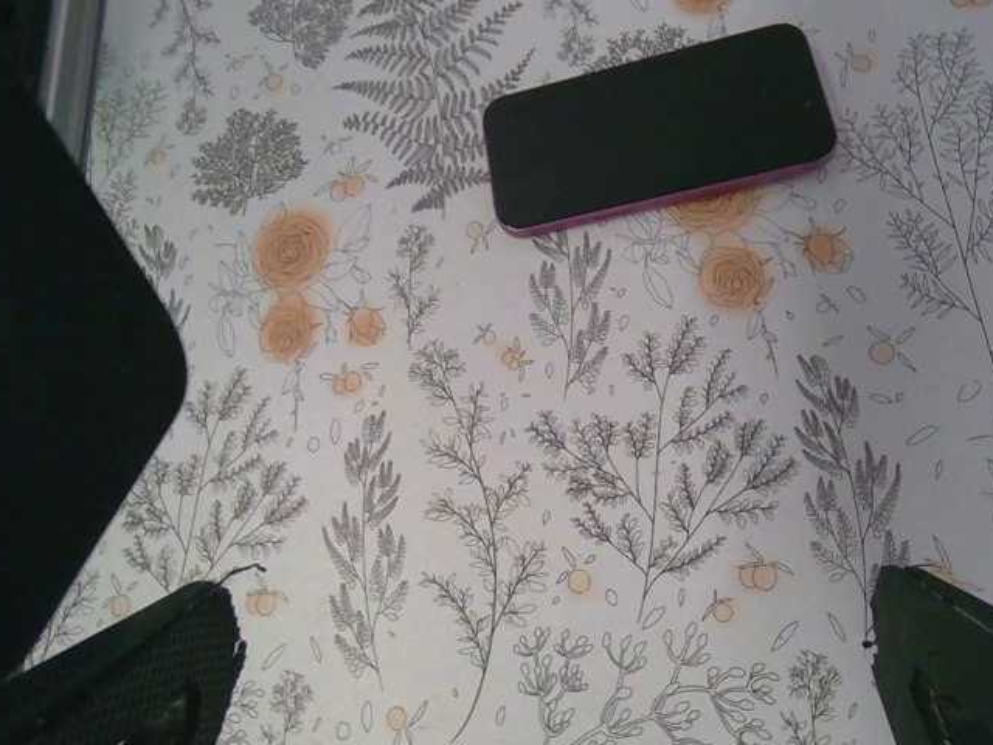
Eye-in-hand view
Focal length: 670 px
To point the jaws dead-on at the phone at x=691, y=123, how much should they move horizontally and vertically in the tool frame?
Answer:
right: 5.4 cm, up: 4.8 cm
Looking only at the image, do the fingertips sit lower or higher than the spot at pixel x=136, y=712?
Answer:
higher
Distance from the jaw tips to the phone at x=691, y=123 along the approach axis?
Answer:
roughly 23.7 cm
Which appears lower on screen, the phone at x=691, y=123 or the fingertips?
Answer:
the fingertips
